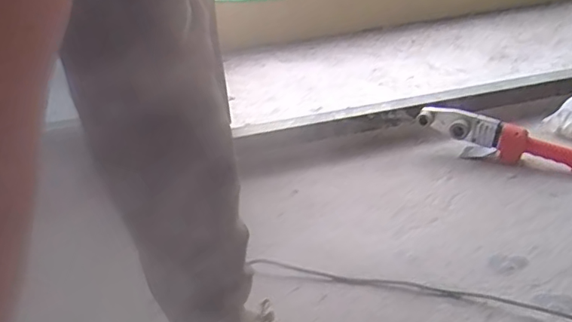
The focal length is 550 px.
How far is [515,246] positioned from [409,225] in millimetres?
182

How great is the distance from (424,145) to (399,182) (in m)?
0.129

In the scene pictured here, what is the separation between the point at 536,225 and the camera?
100.1 centimetres

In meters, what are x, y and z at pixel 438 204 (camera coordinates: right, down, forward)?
(0.291, 0.083, 1.062)

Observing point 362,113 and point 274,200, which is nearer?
point 274,200

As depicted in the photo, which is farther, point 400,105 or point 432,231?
point 400,105

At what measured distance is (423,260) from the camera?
93.1cm

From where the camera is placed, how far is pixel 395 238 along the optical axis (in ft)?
3.281

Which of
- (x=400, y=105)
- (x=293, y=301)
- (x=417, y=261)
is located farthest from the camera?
(x=400, y=105)

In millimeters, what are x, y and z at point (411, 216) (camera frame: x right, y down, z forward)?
(232, 101, 1030)

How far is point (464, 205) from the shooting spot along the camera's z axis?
109.0 centimetres

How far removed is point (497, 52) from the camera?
2144 mm

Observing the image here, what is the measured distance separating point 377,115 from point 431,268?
0.479 metres

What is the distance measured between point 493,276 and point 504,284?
23 mm

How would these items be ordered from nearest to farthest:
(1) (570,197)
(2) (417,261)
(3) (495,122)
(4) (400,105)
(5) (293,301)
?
(5) (293,301) < (2) (417,261) < (1) (570,197) < (3) (495,122) < (4) (400,105)

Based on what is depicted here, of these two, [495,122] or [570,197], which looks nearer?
[570,197]

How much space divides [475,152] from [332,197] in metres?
0.351

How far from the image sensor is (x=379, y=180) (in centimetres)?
118.9

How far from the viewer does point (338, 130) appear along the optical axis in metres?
1.282

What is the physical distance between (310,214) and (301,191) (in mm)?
72

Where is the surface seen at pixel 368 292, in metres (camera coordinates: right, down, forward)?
(0.123, 0.196, 0.836)

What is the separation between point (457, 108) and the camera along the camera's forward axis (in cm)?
124.6

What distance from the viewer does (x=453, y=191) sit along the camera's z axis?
3.739ft
